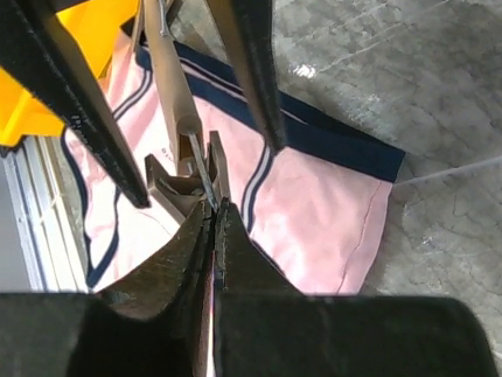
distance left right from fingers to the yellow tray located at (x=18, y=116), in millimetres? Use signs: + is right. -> -182
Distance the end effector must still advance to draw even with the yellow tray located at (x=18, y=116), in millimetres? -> 196
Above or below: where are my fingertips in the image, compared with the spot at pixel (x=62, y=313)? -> above
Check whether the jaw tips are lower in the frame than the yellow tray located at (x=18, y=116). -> yes
